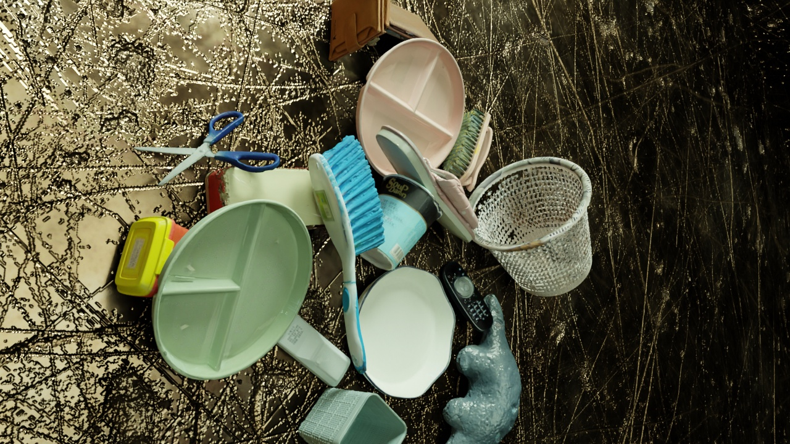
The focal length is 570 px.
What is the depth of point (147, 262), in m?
0.617
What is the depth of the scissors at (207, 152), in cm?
70.0
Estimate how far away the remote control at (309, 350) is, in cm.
80.2
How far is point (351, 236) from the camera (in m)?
0.747
